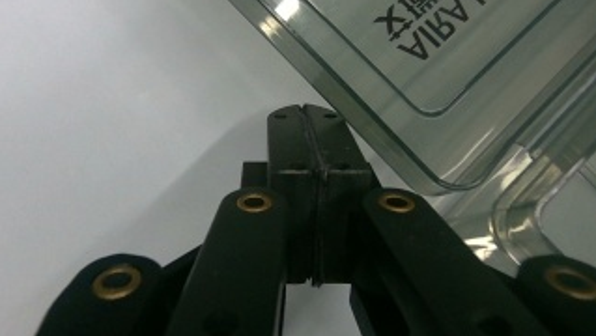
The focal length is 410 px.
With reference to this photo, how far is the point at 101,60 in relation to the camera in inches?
4.32

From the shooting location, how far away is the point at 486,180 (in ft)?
0.367

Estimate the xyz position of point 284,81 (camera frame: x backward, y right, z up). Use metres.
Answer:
(-0.116, -0.004, 0.025)

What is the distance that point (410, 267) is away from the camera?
2.50 inches

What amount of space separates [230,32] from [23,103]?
60 mm

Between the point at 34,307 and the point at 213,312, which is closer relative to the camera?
the point at 213,312

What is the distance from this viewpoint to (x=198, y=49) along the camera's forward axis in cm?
11.4

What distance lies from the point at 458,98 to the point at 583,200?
45mm

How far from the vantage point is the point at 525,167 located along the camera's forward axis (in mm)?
117

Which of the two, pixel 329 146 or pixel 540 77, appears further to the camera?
pixel 540 77

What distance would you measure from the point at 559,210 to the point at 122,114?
0.123 meters

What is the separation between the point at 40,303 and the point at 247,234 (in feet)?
0.206

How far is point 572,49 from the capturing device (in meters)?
0.127

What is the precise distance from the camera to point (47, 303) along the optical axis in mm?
95

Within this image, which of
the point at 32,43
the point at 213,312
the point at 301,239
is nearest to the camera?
the point at 213,312

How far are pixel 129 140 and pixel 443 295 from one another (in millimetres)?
85

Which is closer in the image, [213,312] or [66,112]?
[213,312]

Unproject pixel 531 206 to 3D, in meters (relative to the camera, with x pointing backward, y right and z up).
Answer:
(-0.111, 0.062, -0.010)

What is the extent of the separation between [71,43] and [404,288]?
0.351 feet

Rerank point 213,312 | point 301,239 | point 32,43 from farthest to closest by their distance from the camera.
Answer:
point 32,43 > point 301,239 > point 213,312

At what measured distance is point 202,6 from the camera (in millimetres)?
118

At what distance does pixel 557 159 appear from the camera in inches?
4.67

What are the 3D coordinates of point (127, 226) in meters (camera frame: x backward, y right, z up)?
(-0.101, -0.043, -0.015)
